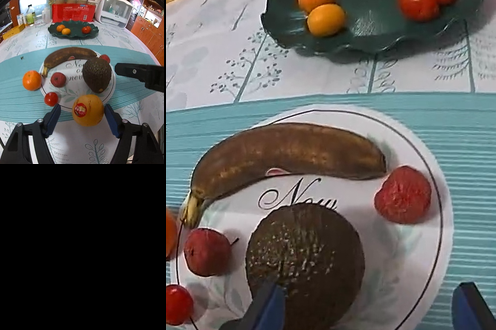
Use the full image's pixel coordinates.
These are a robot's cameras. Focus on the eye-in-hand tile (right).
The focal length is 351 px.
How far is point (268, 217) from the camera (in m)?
0.168
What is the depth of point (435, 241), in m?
0.199
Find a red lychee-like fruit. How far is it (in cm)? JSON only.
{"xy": [402, 196], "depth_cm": 18.7}
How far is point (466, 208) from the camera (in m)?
0.204
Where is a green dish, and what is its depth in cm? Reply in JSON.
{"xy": [378, 32], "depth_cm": 29.7}
